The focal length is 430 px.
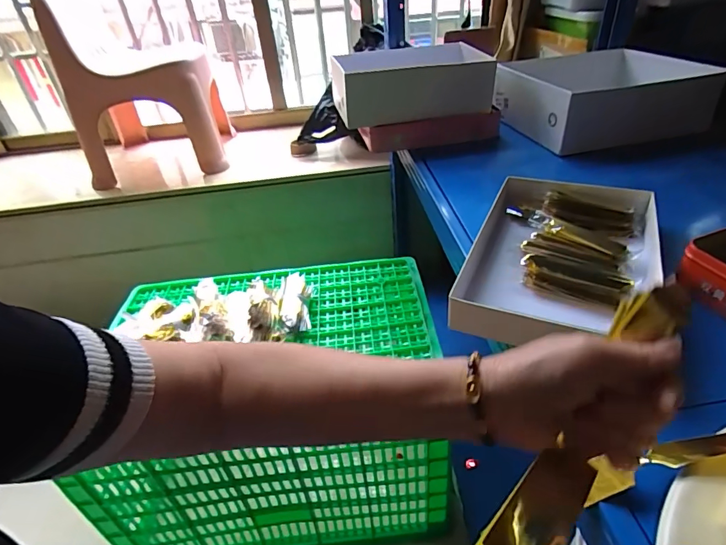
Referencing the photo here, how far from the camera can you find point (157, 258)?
1467 mm

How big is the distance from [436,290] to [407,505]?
0.566 m

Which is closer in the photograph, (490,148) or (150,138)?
(490,148)

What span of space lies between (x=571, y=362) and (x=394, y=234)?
1.196 m

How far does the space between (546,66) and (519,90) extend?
15.8 cm

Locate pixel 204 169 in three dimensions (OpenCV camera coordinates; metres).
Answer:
(-0.474, -0.312, 1.325)

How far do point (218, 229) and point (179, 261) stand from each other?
0.647 feet

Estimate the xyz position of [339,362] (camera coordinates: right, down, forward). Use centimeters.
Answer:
(-1.6, 6.3, 30.5)

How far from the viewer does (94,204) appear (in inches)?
50.37

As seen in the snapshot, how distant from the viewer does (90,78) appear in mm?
1198

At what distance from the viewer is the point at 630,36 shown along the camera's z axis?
1175 millimetres

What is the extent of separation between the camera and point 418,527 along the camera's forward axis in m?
0.877

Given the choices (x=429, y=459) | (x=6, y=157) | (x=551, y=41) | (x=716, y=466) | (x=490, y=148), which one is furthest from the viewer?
(x=6, y=157)

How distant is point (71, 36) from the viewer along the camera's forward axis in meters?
1.283

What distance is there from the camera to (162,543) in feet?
2.782

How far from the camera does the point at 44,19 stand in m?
1.131

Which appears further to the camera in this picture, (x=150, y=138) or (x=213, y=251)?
(x=150, y=138)

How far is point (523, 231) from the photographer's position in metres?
0.619

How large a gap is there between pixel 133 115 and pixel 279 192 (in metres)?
0.683

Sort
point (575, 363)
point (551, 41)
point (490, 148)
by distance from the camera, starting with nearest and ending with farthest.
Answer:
1. point (575, 363)
2. point (490, 148)
3. point (551, 41)

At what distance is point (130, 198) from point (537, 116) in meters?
1.115

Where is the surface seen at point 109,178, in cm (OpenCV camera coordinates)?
(-74.3, -27.8, 130.7)

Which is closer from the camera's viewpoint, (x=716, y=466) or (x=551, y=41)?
(x=716, y=466)
